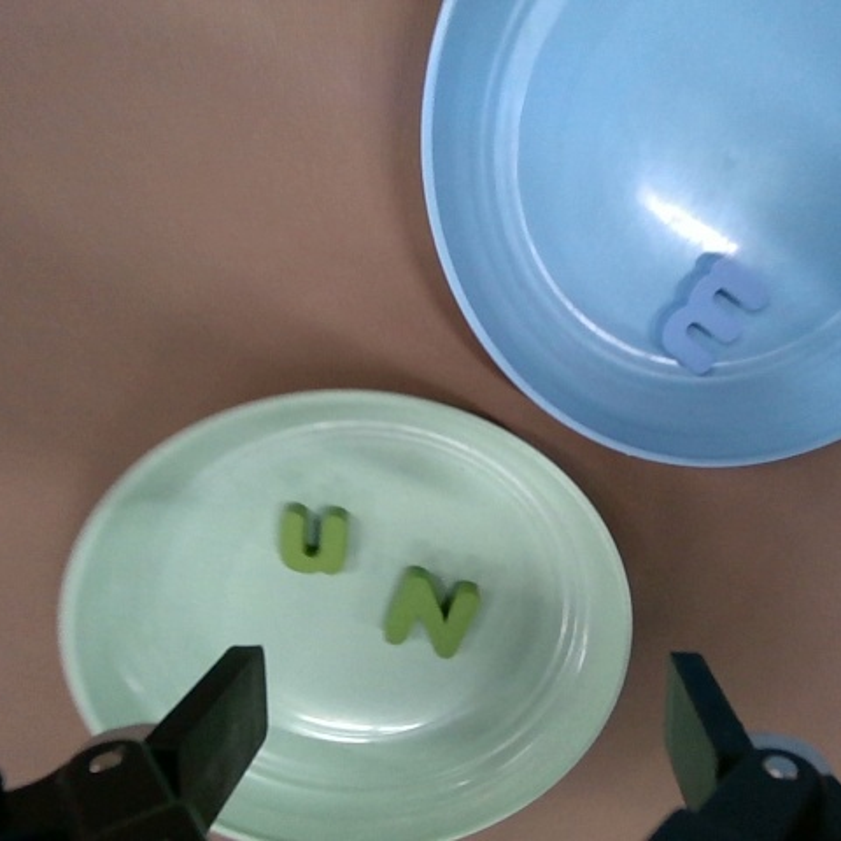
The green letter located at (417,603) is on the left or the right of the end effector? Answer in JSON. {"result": "left"}
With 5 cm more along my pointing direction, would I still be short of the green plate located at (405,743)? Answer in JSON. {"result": true}
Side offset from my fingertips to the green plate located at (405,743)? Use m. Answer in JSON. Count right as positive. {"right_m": -0.032}
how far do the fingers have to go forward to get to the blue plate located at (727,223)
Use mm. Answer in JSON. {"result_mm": 61}
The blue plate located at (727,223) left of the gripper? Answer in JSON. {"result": false}
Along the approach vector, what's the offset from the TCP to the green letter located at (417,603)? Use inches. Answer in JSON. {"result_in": 3.1}
